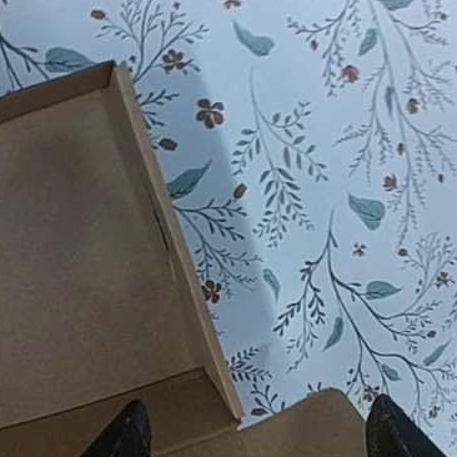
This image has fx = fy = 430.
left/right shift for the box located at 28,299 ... Left by 12.9 centimeters
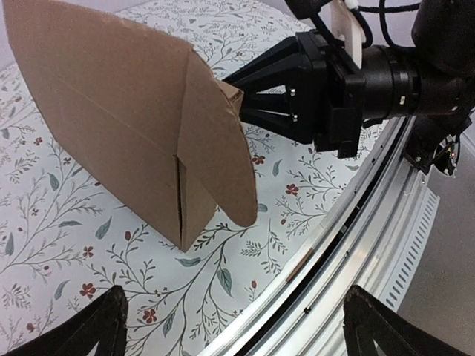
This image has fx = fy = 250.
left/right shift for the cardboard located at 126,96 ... Left by 5.7 centimeters
